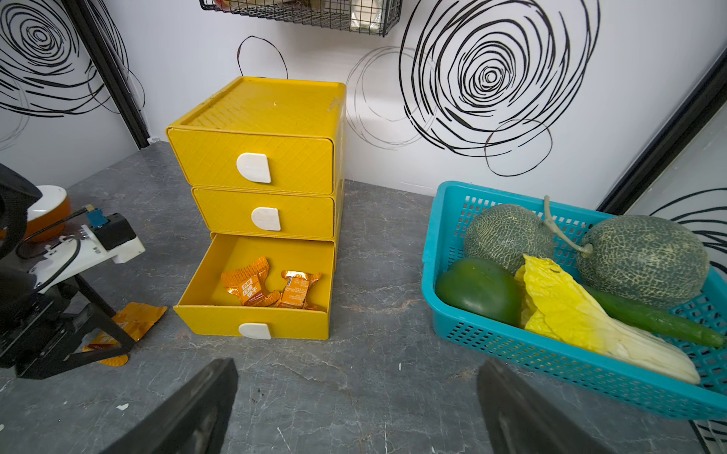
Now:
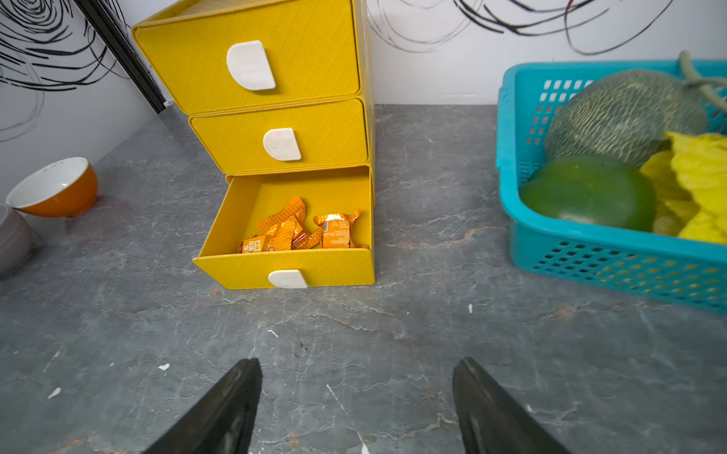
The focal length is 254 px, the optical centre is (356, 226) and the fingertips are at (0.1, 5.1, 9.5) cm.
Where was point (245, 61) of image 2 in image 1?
[251, 163]
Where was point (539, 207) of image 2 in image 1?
[446, 295]
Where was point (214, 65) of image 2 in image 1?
[225, 159]
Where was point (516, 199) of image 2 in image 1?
[430, 288]
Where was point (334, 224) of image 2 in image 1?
[297, 281]
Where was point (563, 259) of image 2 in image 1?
[463, 333]
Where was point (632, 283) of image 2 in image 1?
[507, 355]
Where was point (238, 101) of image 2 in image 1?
[238, 184]
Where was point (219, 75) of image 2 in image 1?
[227, 166]
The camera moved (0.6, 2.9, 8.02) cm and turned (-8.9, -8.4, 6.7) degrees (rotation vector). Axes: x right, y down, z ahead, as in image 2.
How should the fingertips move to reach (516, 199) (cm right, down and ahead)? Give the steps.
Same point in image 1: (430, 288)
Lens distortion: small
With the camera's turn undone = (430, 288) rotated by (8.9, 8.4, -6.7) degrees = (475, 238)
Disparity in x = 475 - 516 = -41 px
Pixels from centre = 475 - 356 = 119 px
Depth = (focal length * move right - pixels from centre * move ahead) / disparity = (254 * 0.6 - 119 * 8.02) / (-41) = (152.4 - 954.38) / (-41) = -801.98 / (-41) = 19.6 cm
Right of the camera ≈ 12.4 cm
Down from the camera ≈ -1.9 cm
From the fingertips = (right, down, depth) - fingertips = (12.4, -1.9, 19.6) - (0.1, 5.1, 9.5) = (12.3, -7.0, 10.1) cm
Between the fingers? no
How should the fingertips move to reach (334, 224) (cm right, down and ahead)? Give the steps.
Same point in image 1: (297, 281)
Lens distortion: small, but non-square pixels can throw off triangulation
Estimated depth ≈ 31.8 cm
Right of the camera = (x - centre x) * depth / focal length = (334 - 356) * 31.8 / 254 = -2.8 cm
Down from the camera = (y - centre y) * depth / focal length = (224 - 226) * 31.8 / 254 = -0.3 cm
From the fingertips = (right, down, depth) - fingertips = (-2.8, -0.3, 31.8) - (0.1, 5.1, 9.5) = (-2.9, -5.4, 22.3) cm
Between the fingers? no
